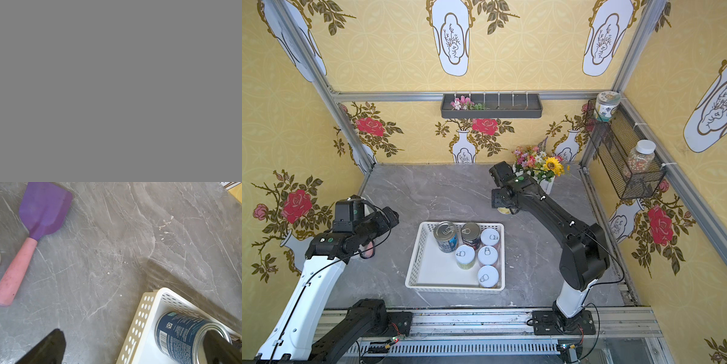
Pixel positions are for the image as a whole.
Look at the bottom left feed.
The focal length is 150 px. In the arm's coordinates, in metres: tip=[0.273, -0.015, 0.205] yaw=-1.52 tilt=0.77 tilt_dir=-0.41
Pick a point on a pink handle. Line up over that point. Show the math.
Pink handle: pixel (15, 271)
Spot straight below the gripper: (90, 304)
Gap right in the image ≈ -0.116 m
Gap up in the image ≈ 0.052 m
Image right, in the arm's axes = (cos(yaw), sin(yaw)) = (cos(-1.52), sin(-1.52)) = (0.051, -0.999)
Image up, in the arm's axes = (-sin(yaw), cos(yaw)) = (0.999, 0.051)
Move = gap right · image right + gap up · image up = -0.116 · (0.051, -0.999) + 0.052 · (0.999, 0.051) = (0.046, 0.119) m
New position = tip + move = (0.273, -0.015) + (0.046, 0.119) = (0.319, 0.104) m
Distance to move = √(0.046² + 0.119²) = 0.128 m
Lined up to begin with (within 0.02 m)? 0.128 ≥ 0.02, so no
